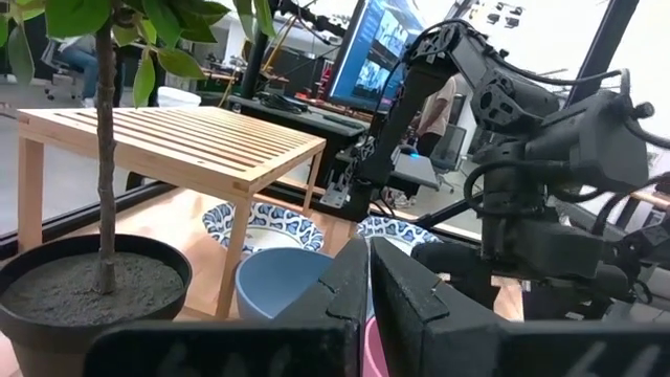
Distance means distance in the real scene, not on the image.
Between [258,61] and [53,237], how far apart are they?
93.6 cm

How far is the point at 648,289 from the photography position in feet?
2.429

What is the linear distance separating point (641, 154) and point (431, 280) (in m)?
0.284

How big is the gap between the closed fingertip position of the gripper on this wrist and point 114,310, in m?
0.221

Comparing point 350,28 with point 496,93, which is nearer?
point 496,93

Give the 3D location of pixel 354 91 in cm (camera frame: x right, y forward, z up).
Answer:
(5.4, 111.2, 32.8)

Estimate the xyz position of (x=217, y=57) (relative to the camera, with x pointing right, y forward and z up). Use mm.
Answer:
(-1851, 5177, 2067)

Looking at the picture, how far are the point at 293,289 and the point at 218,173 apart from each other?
0.185m

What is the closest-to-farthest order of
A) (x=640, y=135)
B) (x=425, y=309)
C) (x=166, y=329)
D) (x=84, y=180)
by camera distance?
(x=166, y=329) < (x=425, y=309) < (x=640, y=135) < (x=84, y=180)

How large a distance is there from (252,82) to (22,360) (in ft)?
3.724

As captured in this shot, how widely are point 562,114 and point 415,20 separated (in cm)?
118.3

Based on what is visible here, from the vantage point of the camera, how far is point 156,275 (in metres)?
0.284

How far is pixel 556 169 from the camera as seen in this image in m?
0.277

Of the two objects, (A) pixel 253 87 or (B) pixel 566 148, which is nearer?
(B) pixel 566 148

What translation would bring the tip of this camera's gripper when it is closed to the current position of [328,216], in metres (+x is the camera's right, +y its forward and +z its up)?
(-0.032, 0.647, -0.035)

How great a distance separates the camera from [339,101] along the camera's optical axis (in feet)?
3.462

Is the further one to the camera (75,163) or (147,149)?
(75,163)

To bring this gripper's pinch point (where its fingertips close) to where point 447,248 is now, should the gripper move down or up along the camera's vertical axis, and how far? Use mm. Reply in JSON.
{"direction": "down", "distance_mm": 32}

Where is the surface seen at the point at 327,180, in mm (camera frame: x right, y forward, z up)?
(-35, 1115, 37)

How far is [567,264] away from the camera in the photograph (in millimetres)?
259

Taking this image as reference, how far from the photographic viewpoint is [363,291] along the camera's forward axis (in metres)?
0.071

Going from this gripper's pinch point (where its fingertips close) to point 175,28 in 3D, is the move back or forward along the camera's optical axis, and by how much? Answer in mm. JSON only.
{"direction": "forward", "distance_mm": 49}

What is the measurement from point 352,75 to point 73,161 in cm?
263.4

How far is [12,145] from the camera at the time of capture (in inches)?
101.01

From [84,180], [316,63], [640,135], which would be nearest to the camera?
[640,135]

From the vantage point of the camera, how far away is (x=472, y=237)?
2.731ft

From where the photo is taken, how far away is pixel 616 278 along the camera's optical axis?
0.300 meters
